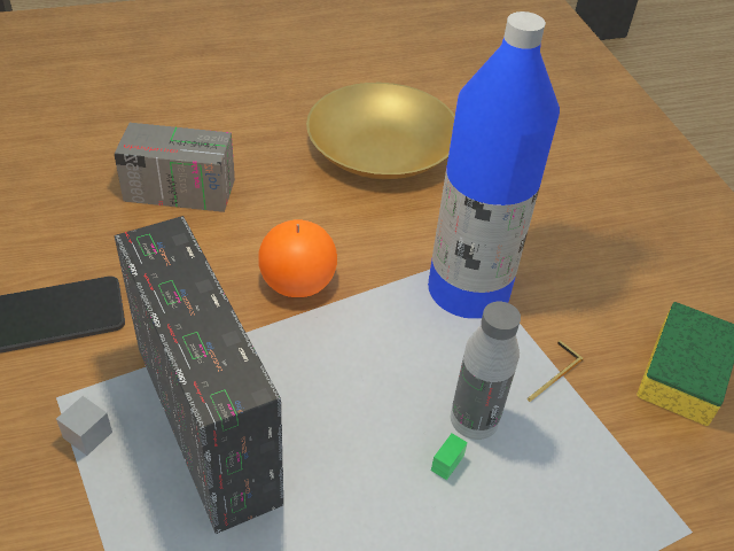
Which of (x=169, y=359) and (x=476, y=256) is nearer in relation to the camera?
(x=169, y=359)

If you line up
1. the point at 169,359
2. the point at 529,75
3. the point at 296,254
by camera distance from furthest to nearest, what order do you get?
the point at 296,254
the point at 529,75
the point at 169,359

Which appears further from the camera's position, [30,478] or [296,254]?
[296,254]

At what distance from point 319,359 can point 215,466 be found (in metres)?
0.220

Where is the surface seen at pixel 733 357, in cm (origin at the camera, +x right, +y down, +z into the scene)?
(34.6, 7.7, 79.9)

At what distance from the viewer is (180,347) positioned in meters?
0.620

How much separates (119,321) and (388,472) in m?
0.305

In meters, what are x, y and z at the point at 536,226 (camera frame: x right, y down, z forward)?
(0.194, -0.056, 0.968)

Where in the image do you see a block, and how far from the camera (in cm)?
(84, 425), 71.2 cm

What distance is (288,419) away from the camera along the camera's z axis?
76.5 centimetres

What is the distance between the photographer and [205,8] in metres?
1.270

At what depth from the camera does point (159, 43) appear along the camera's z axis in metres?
1.196

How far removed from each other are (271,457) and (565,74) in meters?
0.785

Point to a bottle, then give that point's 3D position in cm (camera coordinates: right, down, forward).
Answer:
(493, 172), at (11.0, -8.9, 72.7)

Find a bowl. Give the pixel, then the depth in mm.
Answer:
[381, 130], 1073 mm

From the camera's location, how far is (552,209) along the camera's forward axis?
0.991 m

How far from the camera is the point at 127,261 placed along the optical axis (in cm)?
67.8

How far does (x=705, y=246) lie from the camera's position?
0.962 meters

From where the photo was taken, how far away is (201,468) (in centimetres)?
63.4

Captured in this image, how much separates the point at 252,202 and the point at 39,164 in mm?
266

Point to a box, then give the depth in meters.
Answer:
(204,373), 0.605 meters
